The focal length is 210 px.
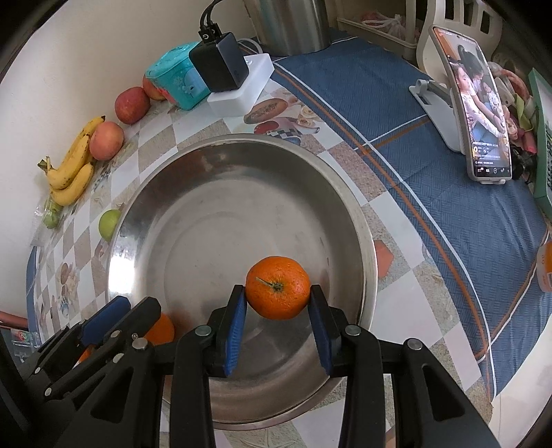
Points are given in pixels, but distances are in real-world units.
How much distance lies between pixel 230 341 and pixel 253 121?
214mm

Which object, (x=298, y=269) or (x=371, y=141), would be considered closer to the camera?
(x=298, y=269)

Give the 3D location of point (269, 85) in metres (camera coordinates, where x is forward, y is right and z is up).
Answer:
(0.223, -0.007, 0.196)

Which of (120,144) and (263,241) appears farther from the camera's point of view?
(120,144)

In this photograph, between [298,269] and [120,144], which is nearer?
[298,269]

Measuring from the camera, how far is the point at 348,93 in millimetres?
190

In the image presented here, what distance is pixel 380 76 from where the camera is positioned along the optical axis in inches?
7.49

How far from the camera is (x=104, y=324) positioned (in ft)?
0.365

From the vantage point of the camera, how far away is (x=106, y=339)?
74mm

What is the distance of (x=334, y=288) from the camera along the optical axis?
135mm

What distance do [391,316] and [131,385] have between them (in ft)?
0.495

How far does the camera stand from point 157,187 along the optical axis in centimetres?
18.1

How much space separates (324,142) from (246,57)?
18.9cm

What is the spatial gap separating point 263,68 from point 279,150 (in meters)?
0.166

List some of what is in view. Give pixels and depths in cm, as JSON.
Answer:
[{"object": "mandarin", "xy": [278, 292], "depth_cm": 10.5}]

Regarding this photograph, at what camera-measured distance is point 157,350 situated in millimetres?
67

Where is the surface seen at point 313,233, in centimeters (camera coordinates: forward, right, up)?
(15.4, 2.8, 0.3)

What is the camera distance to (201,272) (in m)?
0.170
